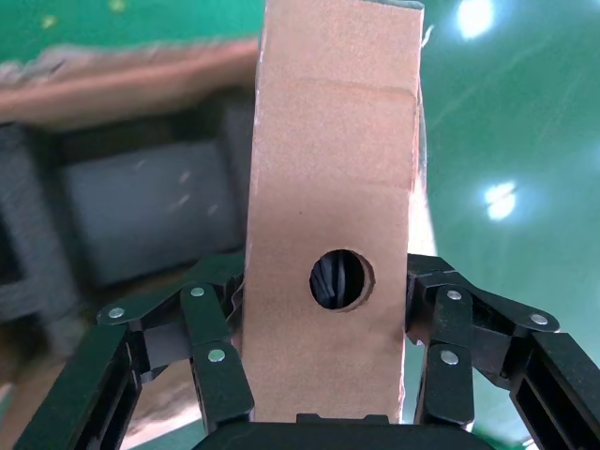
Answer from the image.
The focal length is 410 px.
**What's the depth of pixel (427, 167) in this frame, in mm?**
597 mm

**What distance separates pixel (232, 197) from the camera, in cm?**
58.1 cm

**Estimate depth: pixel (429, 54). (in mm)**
571 mm

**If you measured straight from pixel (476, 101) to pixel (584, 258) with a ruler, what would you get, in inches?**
13.5 in

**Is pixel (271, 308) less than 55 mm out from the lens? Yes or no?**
no

